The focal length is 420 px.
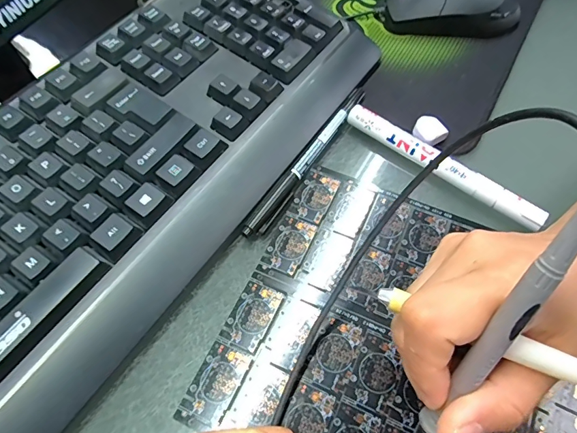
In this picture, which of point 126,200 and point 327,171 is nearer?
point 126,200

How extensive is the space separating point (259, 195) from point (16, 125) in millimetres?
147

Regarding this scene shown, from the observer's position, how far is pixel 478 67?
12.67 inches

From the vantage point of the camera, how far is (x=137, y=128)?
0.867 feet

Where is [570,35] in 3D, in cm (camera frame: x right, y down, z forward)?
(25.0, -16.1, 35.2)

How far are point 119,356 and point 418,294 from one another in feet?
0.52

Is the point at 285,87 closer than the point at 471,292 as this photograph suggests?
No

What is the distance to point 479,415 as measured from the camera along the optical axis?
0.15 m

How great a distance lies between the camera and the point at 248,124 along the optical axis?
0.28m

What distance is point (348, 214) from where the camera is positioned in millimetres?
265

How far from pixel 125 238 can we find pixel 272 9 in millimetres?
201

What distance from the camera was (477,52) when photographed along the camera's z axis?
334 mm

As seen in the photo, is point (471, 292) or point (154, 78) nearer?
point (471, 292)

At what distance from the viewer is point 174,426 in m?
0.22

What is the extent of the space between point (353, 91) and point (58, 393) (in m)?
0.26

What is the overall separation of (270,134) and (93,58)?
0.13 meters

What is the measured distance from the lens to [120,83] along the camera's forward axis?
27.8 cm

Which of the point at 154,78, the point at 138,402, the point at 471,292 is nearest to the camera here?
the point at 471,292

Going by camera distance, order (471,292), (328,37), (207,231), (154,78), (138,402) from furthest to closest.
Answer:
(328,37) → (154,78) → (207,231) → (138,402) → (471,292)

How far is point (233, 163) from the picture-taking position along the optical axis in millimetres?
267

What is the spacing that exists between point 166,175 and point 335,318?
12.7 centimetres

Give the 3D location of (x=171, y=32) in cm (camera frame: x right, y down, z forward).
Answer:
(-8.1, -12.9, 29.9)

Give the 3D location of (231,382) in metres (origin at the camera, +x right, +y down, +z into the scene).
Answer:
(-0.028, 0.084, 0.223)
